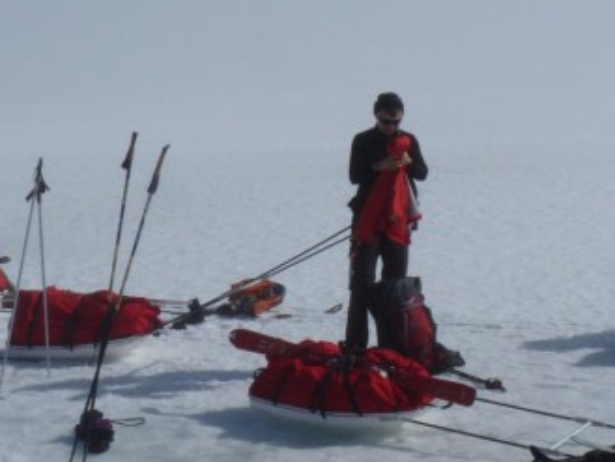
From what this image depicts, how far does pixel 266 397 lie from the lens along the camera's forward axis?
6372mm

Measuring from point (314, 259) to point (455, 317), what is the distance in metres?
3.74

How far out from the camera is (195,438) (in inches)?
249

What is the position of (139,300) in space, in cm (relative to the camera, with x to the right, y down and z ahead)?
(-105, 43, 813)

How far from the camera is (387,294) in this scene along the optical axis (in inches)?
275

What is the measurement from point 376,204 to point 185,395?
4.92ft

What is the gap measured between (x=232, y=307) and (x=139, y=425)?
10.1 feet

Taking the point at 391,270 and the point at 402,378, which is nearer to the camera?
the point at 402,378

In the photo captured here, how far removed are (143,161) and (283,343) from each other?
28.3 meters

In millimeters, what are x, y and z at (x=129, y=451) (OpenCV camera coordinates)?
(-839, 1045, 6128)

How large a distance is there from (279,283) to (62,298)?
2.92m

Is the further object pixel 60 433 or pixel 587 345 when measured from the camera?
pixel 587 345

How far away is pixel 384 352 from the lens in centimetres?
627

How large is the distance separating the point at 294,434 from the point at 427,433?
0.65 metres

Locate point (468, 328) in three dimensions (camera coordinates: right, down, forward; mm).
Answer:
(1136, 687, 9082)

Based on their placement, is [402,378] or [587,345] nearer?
[402,378]

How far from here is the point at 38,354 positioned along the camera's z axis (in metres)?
7.99

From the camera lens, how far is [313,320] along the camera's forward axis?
31.4 feet

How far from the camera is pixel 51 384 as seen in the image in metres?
7.46

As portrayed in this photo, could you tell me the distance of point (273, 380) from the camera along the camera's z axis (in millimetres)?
6373

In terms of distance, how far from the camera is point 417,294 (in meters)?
7.11
